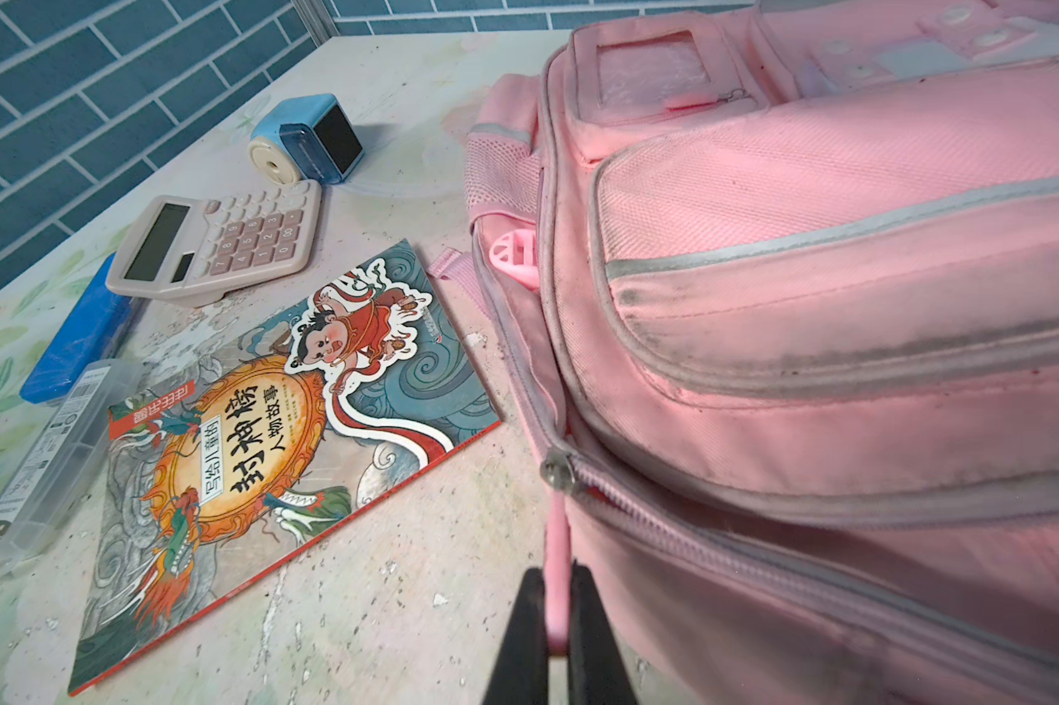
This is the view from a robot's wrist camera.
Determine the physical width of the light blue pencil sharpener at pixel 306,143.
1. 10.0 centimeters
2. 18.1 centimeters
1
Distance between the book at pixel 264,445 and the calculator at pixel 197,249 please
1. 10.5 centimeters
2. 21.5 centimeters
2
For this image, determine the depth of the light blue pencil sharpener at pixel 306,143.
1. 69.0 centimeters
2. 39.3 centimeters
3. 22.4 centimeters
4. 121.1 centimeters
2
